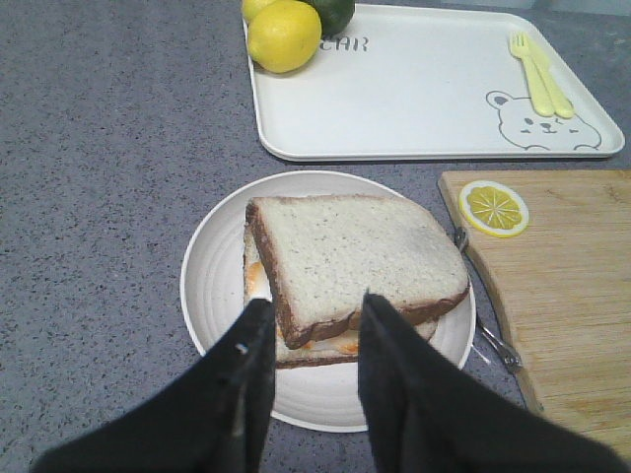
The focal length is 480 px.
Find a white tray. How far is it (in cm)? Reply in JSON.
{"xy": [419, 83], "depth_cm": 53.4}
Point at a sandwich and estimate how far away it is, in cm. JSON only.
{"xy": [320, 250], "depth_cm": 30.8}
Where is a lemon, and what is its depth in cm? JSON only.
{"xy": [491, 206], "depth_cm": 40.2}
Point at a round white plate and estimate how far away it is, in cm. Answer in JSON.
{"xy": [316, 398], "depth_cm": 29.9}
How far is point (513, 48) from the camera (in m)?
0.598
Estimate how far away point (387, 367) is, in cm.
9.1
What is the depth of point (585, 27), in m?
0.684
